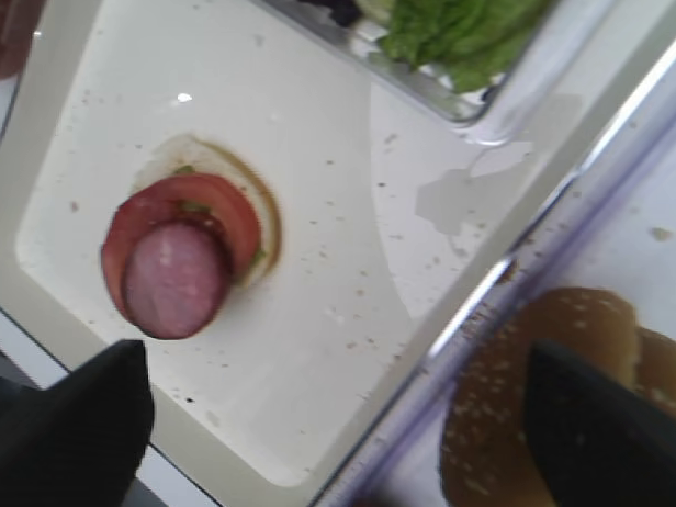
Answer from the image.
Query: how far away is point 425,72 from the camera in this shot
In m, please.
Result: ~0.221 m
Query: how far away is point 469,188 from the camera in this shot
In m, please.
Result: ~0.228 m
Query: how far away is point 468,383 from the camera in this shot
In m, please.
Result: ~0.186 m
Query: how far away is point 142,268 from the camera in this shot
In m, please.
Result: ~0.251 m
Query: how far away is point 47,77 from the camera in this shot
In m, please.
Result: ~0.285 m
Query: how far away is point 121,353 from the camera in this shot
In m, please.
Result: ~0.108 m
